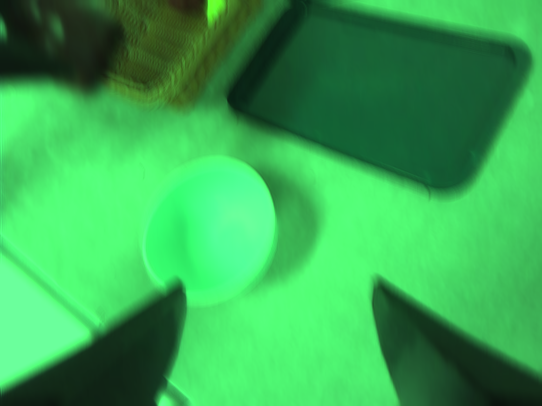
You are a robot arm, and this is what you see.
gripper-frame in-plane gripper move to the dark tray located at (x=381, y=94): 10.1 centimeters to the right; 3.5 centimeters up
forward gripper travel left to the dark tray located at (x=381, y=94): 28.1 centimeters
